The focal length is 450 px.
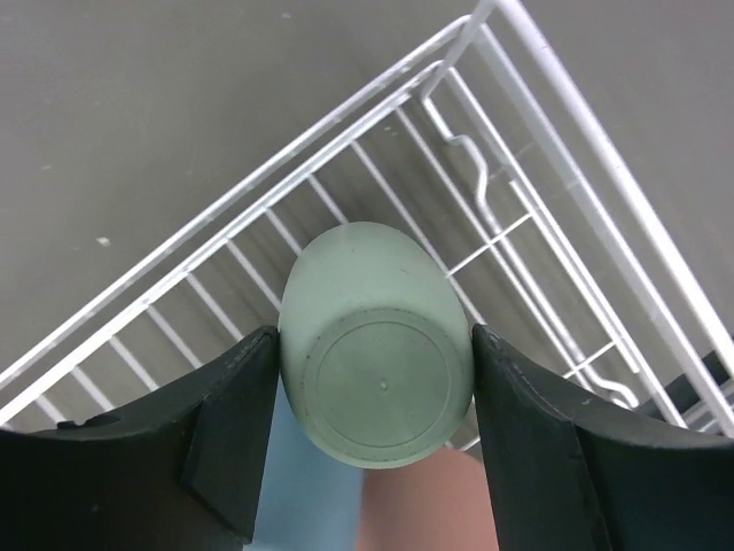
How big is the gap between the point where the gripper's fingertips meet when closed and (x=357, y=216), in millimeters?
130

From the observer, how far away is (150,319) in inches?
10.75

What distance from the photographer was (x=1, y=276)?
0.27 m

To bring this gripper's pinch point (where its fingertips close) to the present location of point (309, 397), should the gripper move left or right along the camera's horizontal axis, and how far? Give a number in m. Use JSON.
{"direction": "left", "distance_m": 0.018}

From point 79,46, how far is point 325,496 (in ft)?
0.88

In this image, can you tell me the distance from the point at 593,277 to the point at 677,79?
12.4cm

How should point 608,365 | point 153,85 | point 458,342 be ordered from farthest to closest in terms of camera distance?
point 608,365
point 153,85
point 458,342

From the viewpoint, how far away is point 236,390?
101mm

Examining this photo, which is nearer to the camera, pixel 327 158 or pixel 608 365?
pixel 327 158

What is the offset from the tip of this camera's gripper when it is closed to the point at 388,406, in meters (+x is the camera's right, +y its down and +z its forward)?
(0.003, 0.017, -0.026)

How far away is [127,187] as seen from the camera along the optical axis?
26.0 centimetres

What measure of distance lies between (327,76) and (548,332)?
202mm

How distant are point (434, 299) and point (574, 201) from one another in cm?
18.4

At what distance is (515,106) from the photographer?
0.850 feet

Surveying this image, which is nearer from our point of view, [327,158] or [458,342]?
[458,342]

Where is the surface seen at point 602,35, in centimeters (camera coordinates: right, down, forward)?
(13.2, -13.8, 25.4)

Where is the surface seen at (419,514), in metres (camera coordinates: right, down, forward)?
(0.021, 0.109, 0.203)

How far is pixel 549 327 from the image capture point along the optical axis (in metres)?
0.28

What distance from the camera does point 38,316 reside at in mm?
271

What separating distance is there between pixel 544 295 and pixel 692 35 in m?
0.17

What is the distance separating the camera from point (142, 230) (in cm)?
26.4

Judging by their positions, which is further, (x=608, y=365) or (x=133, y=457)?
(x=608, y=365)

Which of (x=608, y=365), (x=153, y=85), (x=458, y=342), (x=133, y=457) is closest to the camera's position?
(x=133, y=457)

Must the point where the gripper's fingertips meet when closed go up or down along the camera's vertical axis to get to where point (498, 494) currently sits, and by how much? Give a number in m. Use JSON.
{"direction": "down", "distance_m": 0.036}

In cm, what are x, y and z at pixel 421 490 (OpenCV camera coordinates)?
(2.3, 10.3, 21.4)

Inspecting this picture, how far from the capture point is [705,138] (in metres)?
0.27

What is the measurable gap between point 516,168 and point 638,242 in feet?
0.30
